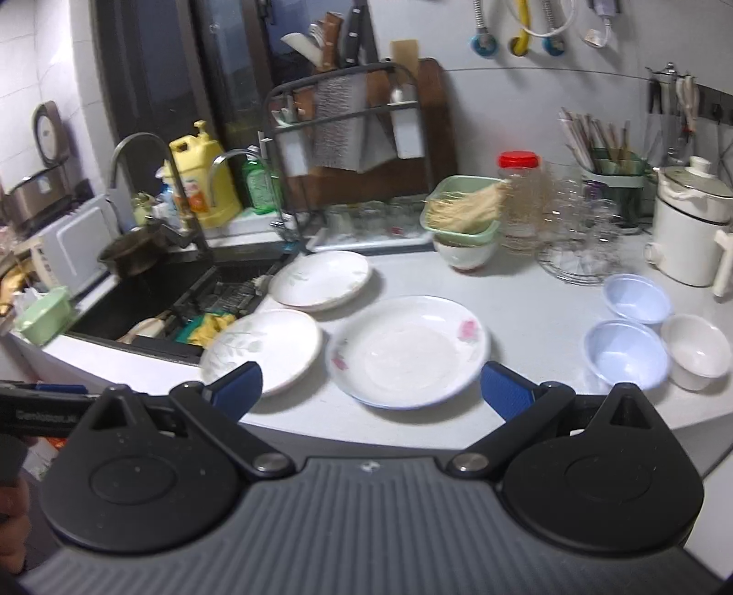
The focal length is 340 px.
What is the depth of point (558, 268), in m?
0.537
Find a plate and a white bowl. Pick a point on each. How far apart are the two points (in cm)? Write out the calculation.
Plate: at (411, 352), depth ~ 43.6 cm
White bowl: at (459, 256), depth ~ 54.9 cm
Gap in the image plane ~ 16.3 cm
Depth gap = 54.9 - 43.6 = 11.3 cm
Distance = sqrt(gap in the image plane**2 + depth gap**2) = sqrt(16.3**2 + 11.3**2) = 19.8 cm
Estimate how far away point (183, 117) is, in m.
0.917
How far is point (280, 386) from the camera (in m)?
0.393
